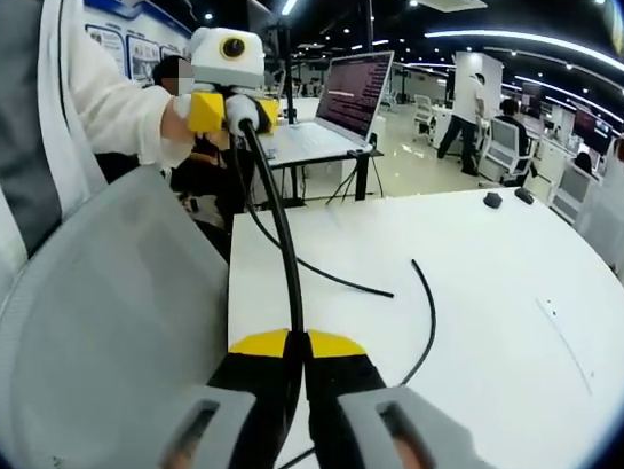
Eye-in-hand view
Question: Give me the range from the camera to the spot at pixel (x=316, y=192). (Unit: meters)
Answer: 2.083

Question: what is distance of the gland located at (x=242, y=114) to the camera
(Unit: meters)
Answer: 0.125

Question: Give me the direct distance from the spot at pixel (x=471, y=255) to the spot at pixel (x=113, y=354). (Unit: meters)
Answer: 0.626

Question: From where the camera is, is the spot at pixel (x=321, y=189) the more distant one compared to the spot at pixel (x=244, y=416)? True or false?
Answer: True

